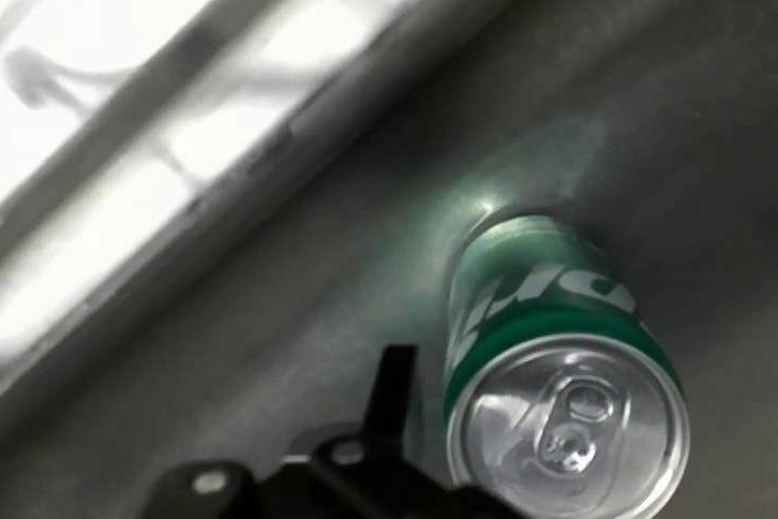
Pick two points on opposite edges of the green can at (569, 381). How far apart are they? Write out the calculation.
Real size ≈ 5.2 cm
Edges: (444, 381), (679, 381)
Apparent size = 679 - 444 = 235 px
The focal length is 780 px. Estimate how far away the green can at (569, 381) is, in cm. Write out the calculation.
Depth = focal length * real size / apparent size = 780 * 5.2 / 235 = 17.3 cm
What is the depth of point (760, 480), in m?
0.297
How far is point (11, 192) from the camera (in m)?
0.128
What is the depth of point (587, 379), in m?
0.170
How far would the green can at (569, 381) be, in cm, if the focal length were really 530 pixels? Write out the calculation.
Depth = focal length * real size / apparent size = 530 * 5.2 / 235 = 11.7 cm
